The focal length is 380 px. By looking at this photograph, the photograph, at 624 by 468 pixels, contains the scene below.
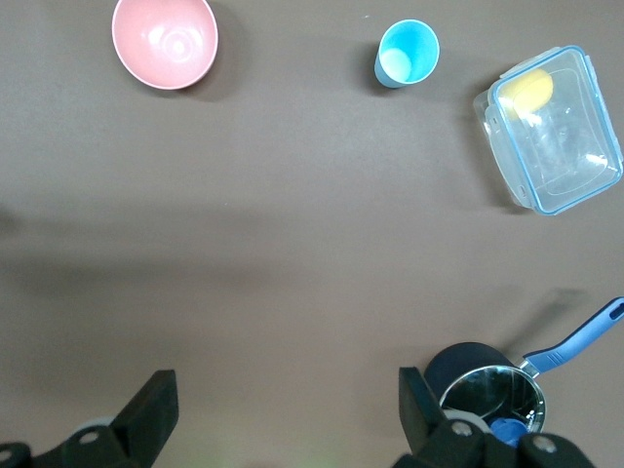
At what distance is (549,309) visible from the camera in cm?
63.4

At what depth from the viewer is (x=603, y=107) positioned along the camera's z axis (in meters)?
0.509

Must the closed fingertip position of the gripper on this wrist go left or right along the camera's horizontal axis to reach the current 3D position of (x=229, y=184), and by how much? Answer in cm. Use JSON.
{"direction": "left", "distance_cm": 11.8}

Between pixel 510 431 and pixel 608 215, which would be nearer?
pixel 510 431

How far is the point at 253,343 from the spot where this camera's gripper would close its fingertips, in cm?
48.6

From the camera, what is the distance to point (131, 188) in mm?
570

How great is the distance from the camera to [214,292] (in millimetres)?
607

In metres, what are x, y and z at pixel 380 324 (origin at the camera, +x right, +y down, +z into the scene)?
(0.110, 0.148, 0.628)

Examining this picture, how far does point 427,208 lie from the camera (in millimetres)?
593

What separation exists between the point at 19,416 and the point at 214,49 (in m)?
0.681

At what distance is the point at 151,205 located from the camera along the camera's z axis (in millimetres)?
576

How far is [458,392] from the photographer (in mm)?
609

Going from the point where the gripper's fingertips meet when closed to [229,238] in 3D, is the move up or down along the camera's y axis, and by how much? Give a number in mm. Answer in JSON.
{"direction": "up", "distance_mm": 55}

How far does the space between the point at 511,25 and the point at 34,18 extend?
26.67 inches

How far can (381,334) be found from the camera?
632 millimetres

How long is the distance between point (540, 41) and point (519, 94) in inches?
4.72

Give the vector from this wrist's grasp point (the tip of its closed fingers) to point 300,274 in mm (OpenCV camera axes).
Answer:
(-11, 3, 442)

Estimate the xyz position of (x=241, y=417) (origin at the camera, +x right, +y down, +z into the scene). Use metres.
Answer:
(-0.127, 0.317, 0.652)

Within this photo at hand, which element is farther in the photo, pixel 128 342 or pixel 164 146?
pixel 128 342

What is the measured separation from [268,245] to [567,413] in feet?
2.012

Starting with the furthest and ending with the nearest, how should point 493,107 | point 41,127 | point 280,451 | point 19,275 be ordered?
point 280,451, point 19,275, point 41,127, point 493,107

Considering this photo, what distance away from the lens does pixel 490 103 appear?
1.664 feet

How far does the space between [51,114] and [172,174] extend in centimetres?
19.0

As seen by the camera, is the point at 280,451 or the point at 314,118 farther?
the point at 280,451

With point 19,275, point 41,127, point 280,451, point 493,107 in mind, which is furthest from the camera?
point 280,451

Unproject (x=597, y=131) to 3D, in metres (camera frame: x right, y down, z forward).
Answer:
(0.396, -0.146, 0.523)

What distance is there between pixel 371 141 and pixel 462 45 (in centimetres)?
19.1
